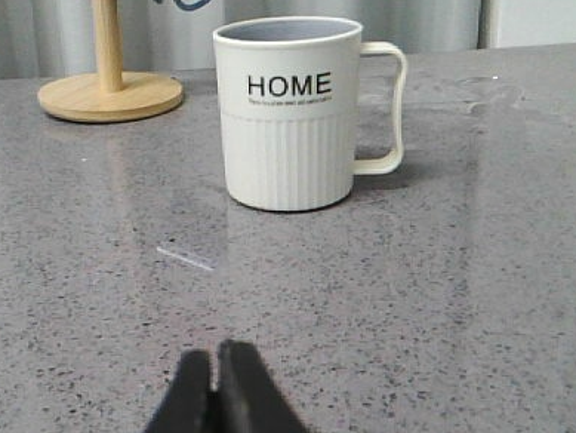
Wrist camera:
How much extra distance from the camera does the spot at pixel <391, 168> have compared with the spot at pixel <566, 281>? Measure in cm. The spot at pixel <391, 168> is farther by 9.3 cm.
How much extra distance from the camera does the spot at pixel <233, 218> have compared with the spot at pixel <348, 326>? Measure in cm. The spot at pixel <233, 218> is farther by 10.2 cm.
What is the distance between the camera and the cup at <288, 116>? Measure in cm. Maybe 38.9 cm.
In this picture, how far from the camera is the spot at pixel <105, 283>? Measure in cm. 34.1 cm, roughly.
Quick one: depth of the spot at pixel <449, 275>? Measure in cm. Roughly 35.0 cm from the viewpoint.
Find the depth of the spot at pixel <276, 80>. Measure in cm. Its depth is about 38.0 cm.
